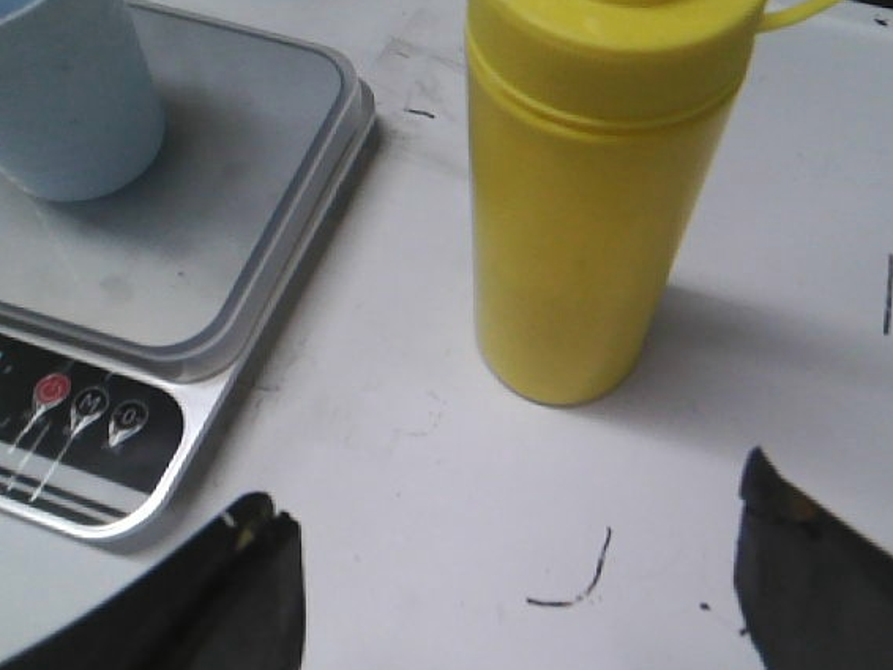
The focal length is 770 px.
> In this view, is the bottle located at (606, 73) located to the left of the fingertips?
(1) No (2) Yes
1
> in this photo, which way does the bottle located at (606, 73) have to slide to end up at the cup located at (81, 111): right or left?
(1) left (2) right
1
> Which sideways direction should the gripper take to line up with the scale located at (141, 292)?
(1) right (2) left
2
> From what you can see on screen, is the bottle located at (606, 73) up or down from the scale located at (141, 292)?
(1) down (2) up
2
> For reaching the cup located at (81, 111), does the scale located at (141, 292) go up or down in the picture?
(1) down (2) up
2
